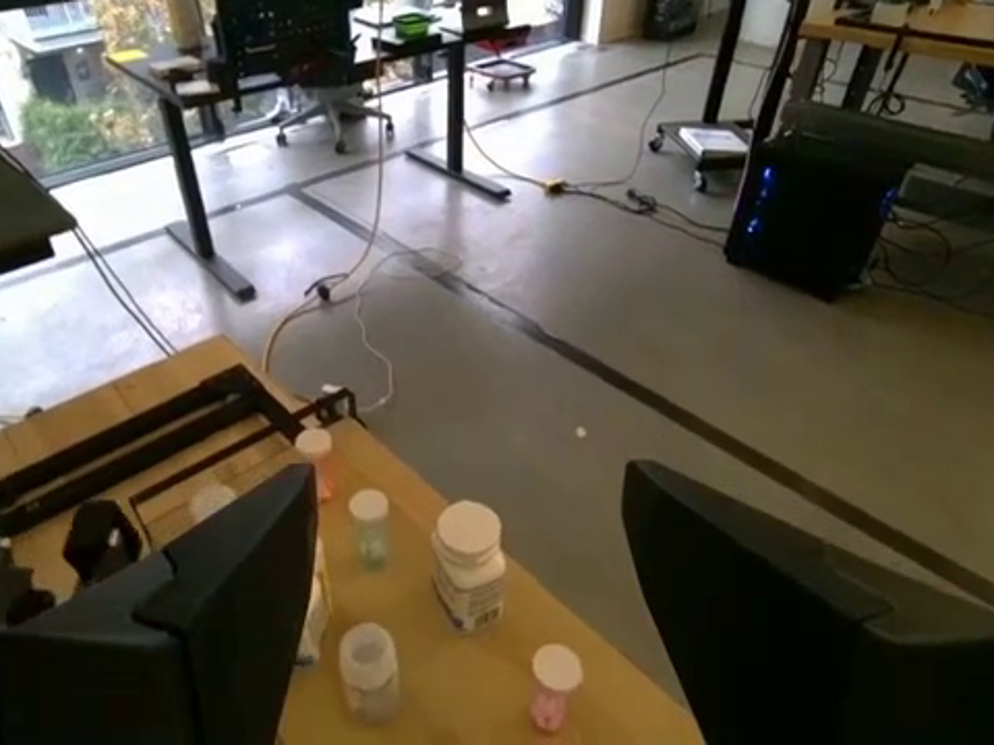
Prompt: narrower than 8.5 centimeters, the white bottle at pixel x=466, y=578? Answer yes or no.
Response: yes

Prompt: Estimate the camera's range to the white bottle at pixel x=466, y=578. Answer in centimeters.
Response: approx. 41.4 centimeters

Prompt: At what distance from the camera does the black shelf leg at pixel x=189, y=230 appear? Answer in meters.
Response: approx. 2.878 meters

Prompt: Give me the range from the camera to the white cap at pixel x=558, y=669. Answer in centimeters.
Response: approx. 36.8 centimeters

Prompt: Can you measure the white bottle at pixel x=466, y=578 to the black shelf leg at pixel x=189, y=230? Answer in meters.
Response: approx. 2.765 meters

